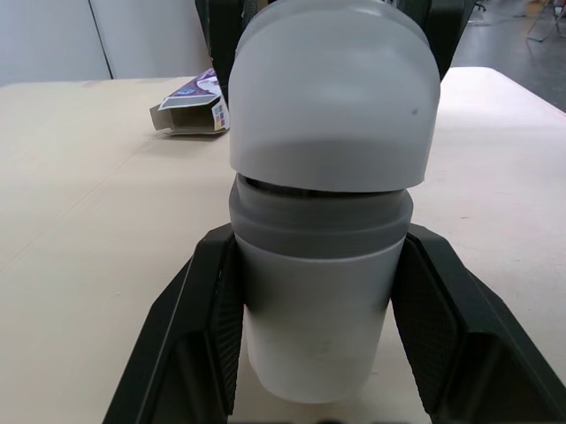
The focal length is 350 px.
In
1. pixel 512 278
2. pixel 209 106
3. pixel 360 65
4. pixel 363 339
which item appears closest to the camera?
pixel 360 65

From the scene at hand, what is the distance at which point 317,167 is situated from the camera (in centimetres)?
6.2

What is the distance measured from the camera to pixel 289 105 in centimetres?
6.2

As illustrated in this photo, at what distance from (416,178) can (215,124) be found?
0.277m

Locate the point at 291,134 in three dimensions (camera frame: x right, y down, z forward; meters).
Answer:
(0.001, -0.014, 0.062)

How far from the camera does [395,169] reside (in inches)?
2.54

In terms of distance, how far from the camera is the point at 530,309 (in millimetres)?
148

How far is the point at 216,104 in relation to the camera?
1.012ft

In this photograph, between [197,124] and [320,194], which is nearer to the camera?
[320,194]

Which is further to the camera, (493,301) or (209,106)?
(209,106)

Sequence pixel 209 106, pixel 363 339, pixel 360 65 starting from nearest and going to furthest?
pixel 360 65 < pixel 363 339 < pixel 209 106

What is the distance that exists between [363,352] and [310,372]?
1.4 cm

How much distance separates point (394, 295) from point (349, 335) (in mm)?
17

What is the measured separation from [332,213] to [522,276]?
0.147 m

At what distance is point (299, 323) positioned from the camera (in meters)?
0.078

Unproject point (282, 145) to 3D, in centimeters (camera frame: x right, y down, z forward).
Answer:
(0.0, -1.2, 6.3)

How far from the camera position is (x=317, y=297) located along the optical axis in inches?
2.88

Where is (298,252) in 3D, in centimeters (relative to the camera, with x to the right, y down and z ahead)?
(0.3, 0.8, 6.9)

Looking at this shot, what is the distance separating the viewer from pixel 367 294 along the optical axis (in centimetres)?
7.6

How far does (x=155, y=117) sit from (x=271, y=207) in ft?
0.965

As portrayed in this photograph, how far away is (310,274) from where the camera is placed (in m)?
0.071

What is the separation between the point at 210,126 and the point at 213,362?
290 millimetres
